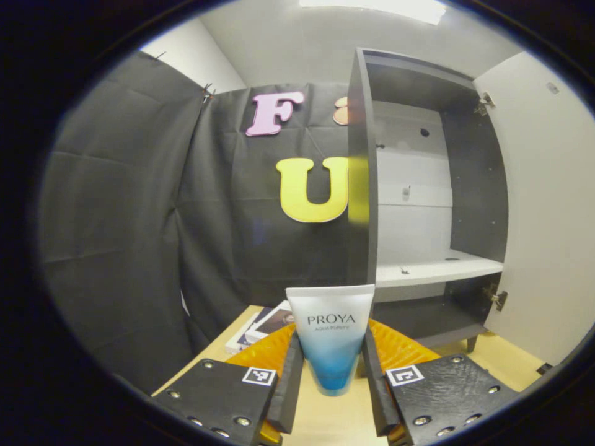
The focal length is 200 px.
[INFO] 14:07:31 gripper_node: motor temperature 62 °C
**Depth of the cabinet at pixel [431, 185] from the viewer, in meters? Tell me briefly.**
Around 0.572 m.

**I'm trying to tell which is farther from the camera, the spot at pixel [397, 181] or the white-and-blue tube at pixel [332, 337]. Tell me briefly.**
I think the spot at pixel [397, 181].

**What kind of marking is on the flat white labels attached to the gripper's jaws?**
Black-and-white square marker patterns

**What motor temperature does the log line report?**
The log line reports a motor temperature of 62 °C.

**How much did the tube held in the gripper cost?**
The photo doesn't show a price, so I can't tell what the tube cost.

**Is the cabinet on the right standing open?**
Yes, it's open.

**Tell me how far it is between the cabinet at pixel [431, 185] and the white-and-blue tube at pixel [332, 337]. Answer in meters. Tell me briefly.**
About 0.694 m apart.

